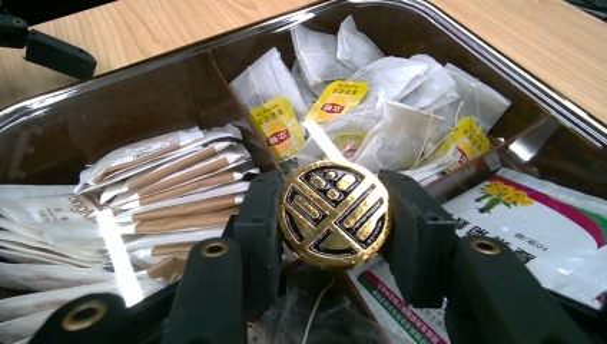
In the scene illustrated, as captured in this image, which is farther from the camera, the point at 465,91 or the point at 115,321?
the point at 465,91

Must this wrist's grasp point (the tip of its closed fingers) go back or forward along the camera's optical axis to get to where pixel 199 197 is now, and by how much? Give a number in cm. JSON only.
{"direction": "forward", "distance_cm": 2.4}

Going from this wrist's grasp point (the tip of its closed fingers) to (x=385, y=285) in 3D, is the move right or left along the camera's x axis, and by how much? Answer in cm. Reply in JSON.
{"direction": "right", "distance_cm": 2.5}

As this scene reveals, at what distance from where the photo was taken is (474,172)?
143 millimetres

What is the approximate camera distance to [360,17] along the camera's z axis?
0.200 metres

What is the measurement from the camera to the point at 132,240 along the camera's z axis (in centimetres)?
12.1

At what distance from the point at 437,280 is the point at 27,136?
0.616 ft

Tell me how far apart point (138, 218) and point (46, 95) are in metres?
0.078

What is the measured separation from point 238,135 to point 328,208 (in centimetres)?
9.2

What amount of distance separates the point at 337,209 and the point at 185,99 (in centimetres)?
13.5

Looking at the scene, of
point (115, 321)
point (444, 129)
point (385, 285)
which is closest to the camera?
point (115, 321)

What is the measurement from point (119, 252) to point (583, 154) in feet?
0.656

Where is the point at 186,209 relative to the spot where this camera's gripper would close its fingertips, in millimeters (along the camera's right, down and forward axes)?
(-58, 10, 19)

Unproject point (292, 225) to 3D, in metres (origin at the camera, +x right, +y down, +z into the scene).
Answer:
(-0.003, 0.015, 0.087)

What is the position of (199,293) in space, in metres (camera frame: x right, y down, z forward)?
(-0.018, 0.021, 0.055)

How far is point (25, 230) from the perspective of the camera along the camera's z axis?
12.3cm

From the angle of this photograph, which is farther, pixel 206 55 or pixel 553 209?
pixel 206 55

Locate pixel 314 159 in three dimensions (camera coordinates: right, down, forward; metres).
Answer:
(0.005, -0.005, 0.142)

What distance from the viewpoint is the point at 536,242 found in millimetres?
119

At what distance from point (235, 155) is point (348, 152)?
2.17 inches

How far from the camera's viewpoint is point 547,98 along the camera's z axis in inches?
5.62

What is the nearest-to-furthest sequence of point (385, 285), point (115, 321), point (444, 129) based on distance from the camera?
point (115, 321) → point (385, 285) → point (444, 129)

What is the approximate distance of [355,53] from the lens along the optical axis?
18.9cm

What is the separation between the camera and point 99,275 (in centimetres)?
10.9

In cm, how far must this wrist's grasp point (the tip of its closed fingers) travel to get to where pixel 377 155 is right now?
4.6

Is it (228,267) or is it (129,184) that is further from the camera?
(129,184)

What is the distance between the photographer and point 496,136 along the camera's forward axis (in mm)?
168
